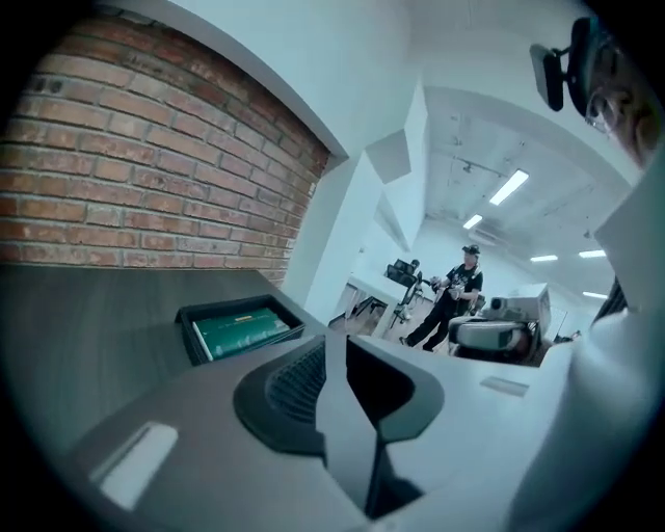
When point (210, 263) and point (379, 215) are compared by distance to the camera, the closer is point (210, 263).
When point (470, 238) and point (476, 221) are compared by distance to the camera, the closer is point (476, 221).
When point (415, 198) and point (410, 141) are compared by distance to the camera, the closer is point (410, 141).
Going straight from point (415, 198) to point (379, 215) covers 108 centimetres.
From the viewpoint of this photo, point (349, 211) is 78 centimetres away.
